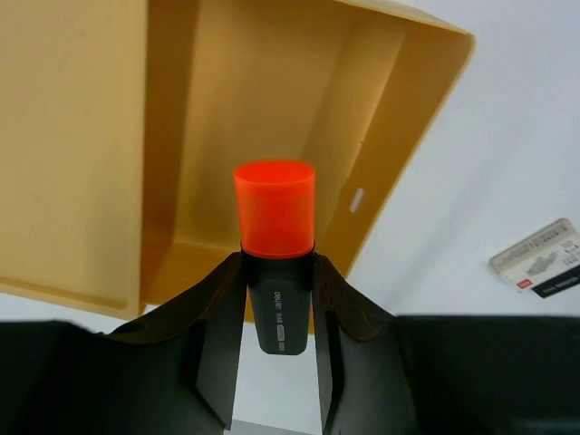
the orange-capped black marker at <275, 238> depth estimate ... 0.123 m
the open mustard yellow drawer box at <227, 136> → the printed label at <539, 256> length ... 0.219 m
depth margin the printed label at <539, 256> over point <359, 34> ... 0.063 m
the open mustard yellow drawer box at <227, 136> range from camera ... 0.210 m
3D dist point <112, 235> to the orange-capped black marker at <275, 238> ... 0.094 m
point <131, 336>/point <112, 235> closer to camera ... point <131, 336>
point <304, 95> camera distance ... 0.194 m
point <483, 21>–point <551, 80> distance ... 0.050 m
